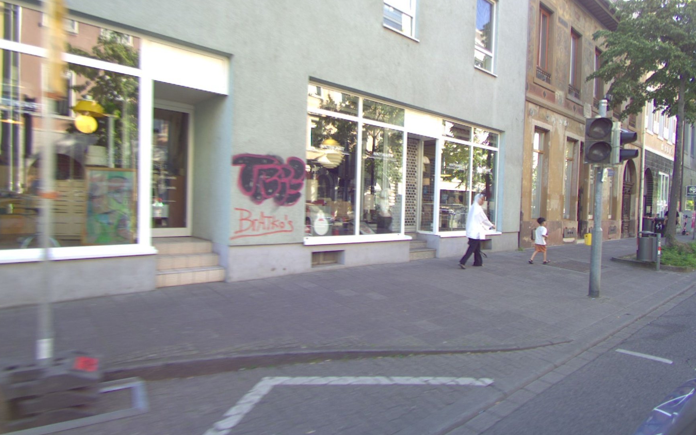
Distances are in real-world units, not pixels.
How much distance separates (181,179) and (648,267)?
36.1 feet

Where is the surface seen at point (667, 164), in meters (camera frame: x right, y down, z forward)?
(18.87, -3.00, 23.43)

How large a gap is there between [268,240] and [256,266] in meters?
0.44

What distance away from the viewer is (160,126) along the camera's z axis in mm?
8726

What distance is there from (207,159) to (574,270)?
7.79m

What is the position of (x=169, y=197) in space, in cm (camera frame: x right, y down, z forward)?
(-336, -36, 746)

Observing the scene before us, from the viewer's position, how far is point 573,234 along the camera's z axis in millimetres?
14511

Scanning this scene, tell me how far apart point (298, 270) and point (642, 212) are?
2104 cm

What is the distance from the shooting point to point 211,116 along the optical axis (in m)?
6.50

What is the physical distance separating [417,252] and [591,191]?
11704 millimetres

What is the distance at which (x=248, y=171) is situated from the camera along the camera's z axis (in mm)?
6058

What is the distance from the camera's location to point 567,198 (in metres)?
14.9

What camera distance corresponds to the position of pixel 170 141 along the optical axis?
820cm

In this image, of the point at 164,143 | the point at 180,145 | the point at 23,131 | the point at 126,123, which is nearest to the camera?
the point at 180,145

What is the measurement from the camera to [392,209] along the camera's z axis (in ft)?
34.0

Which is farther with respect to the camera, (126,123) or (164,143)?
(126,123)

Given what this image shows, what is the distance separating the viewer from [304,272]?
6819 millimetres

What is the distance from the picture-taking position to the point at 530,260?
9.56m

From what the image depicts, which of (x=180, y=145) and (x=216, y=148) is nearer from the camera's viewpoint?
(x=216, y=148)

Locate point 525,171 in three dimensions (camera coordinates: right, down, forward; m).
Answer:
(5.47, -1.36, 12.21)

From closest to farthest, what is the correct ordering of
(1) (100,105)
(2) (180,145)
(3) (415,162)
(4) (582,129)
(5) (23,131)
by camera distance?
1. (1) (100,105)
2. (2) (180,145)
3. (3) (415,162)
4. (5) (23,131)
5. (4) (582,129)

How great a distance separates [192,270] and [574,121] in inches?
553

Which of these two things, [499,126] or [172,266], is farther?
[499,126]
